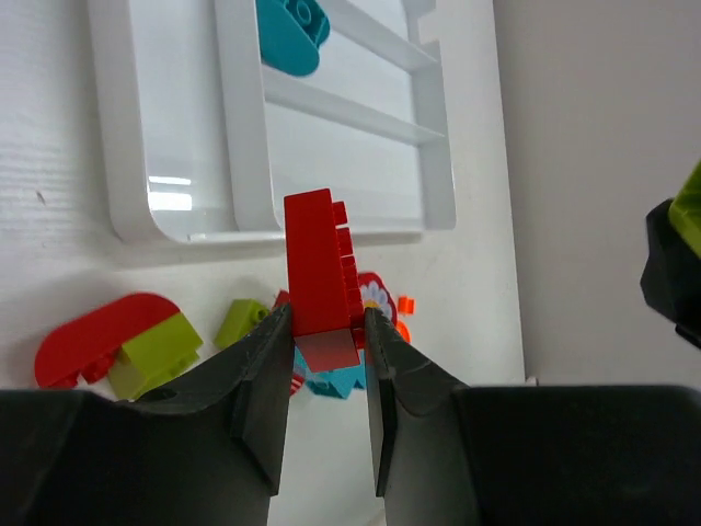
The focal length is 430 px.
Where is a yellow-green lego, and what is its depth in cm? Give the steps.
Location: (159, 355)
Endpoints: (110, 382), (196, 333)
Size in the image = sqrt((196 - 110)^2 + (382 - 333)^2) = 99 px
Real size: about 4.8 cm
Distance from the camera = focal length * real size / size in the image = 430 * 4.8 / 99 = 20.8 cm
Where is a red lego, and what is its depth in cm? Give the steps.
Location: (83, 345)
Endpoints: (91, 311), (114, 358)
Size in the image = sqrt((114 - 91)^2 + (358 - 311)^2) = 52 px
Real size: about 2.3 cm
Distance from the camera = focal length * real size / size in the image = 430 * 2.3 / 52 = 19.0 cm
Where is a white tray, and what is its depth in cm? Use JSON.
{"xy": [208, 141], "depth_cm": 26.2}
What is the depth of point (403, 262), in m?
0.437
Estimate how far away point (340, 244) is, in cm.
16.0
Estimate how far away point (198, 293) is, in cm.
25.3
